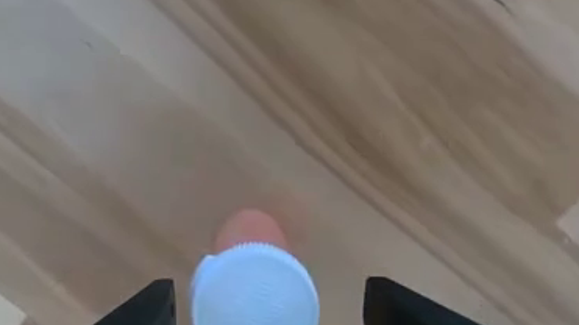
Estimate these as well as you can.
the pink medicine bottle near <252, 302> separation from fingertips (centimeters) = 0.9
